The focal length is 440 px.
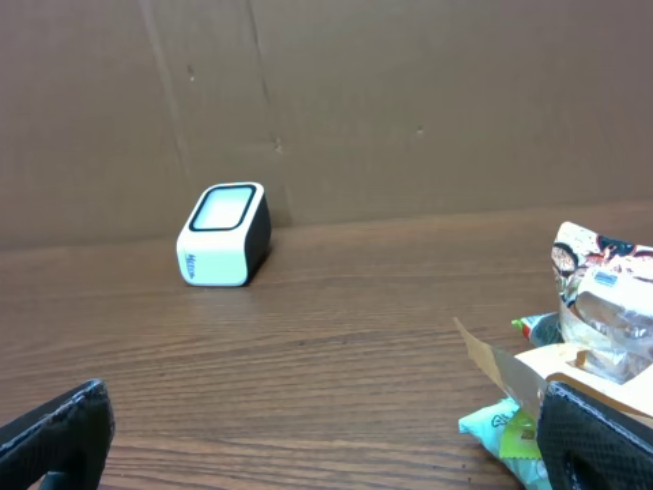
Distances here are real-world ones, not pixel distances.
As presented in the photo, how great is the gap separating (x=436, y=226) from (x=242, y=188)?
0.26 m

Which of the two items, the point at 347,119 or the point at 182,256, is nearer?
the point at 182,256

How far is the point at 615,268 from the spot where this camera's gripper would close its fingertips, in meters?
0.23

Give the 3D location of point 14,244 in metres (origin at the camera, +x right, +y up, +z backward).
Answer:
(-0.549, 0.001, -0.765)

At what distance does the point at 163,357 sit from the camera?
0.42 m

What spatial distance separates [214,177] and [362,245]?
0.25m

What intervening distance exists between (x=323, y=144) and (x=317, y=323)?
0.28m

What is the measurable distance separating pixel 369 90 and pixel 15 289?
557mm

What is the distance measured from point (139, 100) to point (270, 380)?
17.95 inches

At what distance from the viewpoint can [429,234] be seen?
57.0cm

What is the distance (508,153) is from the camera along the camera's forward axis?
0.57 meters

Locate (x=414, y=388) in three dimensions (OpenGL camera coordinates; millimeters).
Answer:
(67, -110, -338)

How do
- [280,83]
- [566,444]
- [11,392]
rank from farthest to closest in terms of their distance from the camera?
1. [280,83]
2. [11,392]
3. [566,444]

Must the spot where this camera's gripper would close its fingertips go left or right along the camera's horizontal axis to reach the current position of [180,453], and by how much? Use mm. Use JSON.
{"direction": "left", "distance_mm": 104}

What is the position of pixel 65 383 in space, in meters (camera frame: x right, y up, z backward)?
(-0.242, -0.129, -0.406)

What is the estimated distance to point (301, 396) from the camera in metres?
0.35

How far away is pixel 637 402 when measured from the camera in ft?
0.56

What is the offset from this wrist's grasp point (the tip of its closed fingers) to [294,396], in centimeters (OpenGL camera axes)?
(-2.4, -8.6, -25.4)

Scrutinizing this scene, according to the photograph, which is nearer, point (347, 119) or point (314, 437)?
point (314, 437)

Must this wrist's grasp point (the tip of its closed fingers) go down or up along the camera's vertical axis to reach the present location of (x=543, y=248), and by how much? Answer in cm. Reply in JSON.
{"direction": "up", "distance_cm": 3.1}

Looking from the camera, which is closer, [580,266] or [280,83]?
[580,266]

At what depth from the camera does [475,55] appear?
1.735ft

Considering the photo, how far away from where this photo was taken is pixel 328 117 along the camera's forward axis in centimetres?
58.9

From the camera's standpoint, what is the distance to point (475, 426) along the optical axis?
0.930 ft

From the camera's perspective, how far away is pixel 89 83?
0.61 metres

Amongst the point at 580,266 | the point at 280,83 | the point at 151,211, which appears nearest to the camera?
the point at 580,266

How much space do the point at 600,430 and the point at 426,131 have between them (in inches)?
21.33
